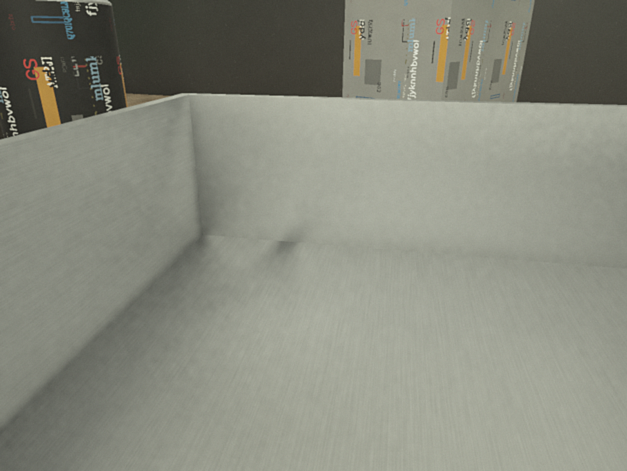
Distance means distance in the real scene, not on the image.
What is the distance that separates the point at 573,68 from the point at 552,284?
1.811 feet

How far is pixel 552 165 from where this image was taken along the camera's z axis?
20.0 cm

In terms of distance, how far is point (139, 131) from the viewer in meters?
0.177

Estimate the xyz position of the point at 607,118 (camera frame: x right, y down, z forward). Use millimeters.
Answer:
(123, -49, 189)

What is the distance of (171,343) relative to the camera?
0.159m

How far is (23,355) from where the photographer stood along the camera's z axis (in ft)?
0.420

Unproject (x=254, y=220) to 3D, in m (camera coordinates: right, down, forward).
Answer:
(-0.031, -0.008, 0.238)

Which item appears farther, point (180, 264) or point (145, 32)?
point (145, 32)

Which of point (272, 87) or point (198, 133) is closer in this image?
point (198, 133)

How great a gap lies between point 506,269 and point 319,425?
12.8cm

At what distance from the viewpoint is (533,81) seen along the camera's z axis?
0.642 m

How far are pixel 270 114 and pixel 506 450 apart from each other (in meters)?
0.165

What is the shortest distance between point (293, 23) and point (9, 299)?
699mm

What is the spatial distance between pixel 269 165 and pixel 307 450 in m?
0.141

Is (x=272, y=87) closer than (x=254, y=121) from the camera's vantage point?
No

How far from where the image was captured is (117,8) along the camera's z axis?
81.2 cm

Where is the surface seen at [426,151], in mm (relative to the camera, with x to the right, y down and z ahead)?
(52, -38, 208)

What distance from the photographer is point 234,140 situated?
222mm

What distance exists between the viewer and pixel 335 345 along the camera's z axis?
0.159 meters

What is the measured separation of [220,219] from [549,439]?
176 mm

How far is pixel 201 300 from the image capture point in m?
0.185
